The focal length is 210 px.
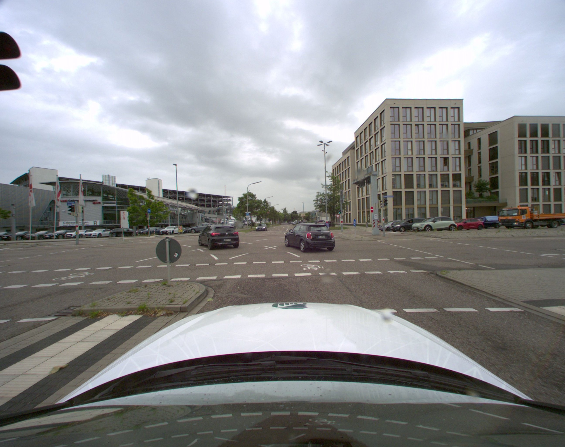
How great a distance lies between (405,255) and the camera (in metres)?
9.05

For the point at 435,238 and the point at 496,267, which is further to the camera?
the point at 435,238

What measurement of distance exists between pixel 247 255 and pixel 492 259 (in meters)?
9.56

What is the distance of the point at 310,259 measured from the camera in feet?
27.7

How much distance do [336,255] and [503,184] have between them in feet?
206

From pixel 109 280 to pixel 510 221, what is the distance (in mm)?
38494

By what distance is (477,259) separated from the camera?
26.0ft

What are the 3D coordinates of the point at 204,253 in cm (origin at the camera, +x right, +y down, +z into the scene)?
(-402, 152, 1034)

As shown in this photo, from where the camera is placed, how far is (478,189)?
50.0 meters

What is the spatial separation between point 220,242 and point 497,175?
219 ft

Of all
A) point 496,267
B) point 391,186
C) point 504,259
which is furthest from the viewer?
point 391,186

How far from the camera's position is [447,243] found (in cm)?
1273

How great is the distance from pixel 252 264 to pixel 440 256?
7.68m

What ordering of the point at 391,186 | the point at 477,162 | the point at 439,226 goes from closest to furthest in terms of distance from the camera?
the point at 439,226
the point at 391,186
the point at 477,162

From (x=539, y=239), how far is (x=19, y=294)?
24672mm

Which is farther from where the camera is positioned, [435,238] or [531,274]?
[435,238]

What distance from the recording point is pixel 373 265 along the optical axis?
727 cm

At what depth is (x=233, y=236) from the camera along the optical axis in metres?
11.9

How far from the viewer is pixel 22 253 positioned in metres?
13.2

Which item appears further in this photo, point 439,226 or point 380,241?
point 439,226

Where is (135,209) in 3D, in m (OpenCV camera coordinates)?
(-20.48, -1.71, 28.64)

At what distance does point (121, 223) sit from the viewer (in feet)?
119

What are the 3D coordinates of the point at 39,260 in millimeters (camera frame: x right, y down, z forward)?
(-11593, 1764, 9935)
